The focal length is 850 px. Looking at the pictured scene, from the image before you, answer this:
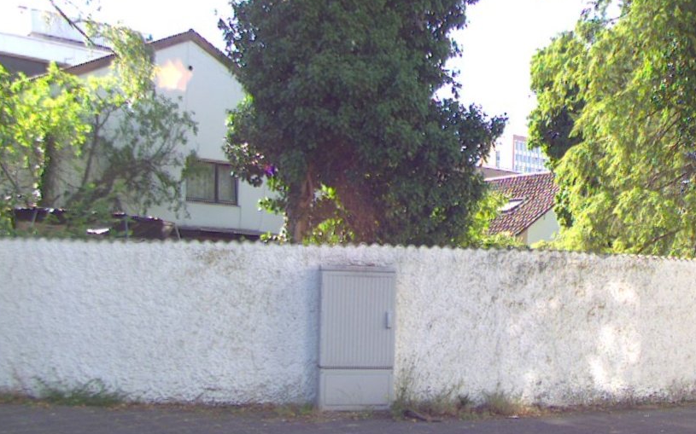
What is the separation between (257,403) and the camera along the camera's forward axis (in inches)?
335

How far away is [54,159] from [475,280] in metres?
16.9

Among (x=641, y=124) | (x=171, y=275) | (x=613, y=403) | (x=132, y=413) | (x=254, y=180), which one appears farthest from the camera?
(x=641, y=124)

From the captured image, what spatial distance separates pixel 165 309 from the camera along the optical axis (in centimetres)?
867

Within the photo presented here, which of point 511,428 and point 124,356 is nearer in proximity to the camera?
point 511,428

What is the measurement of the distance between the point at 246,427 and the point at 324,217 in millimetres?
3725

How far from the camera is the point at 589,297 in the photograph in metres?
9.38

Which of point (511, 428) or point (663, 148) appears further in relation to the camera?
point (663, 148)

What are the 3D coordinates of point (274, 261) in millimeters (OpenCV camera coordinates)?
(-727, 438, 8663)

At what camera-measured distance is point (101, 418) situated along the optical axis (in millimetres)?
7602

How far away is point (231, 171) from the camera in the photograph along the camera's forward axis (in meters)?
10.6

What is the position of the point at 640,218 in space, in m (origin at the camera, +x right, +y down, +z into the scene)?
(5.82, 0.01, 16.55)

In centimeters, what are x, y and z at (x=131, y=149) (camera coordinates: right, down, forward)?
(-563, -167, 2316)

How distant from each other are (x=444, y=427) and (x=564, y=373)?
231cm

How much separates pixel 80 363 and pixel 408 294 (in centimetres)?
340

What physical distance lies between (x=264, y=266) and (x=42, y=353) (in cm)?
241

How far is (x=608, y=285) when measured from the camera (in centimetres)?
949

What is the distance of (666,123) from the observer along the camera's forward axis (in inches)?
585

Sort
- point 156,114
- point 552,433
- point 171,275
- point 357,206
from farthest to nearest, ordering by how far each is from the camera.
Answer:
point 156,114
point 357,206
point 171,275
point 552,433

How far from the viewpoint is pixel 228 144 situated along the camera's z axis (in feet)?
34.3

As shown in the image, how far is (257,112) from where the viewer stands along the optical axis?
381 inches

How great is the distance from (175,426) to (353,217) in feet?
14.3
